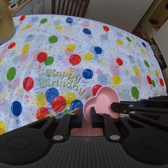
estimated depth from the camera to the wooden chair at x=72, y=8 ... 86.1 cm
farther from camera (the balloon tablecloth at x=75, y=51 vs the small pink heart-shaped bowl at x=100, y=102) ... the balloon tablecloth
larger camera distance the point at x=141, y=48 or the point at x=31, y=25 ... the point at x=141, y=48
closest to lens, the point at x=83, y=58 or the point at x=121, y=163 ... the point at x=121, y=163
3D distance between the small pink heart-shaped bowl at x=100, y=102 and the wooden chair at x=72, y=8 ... 114.2 cm
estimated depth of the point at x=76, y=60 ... 35.3 cm
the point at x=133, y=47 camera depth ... 47.9 cm
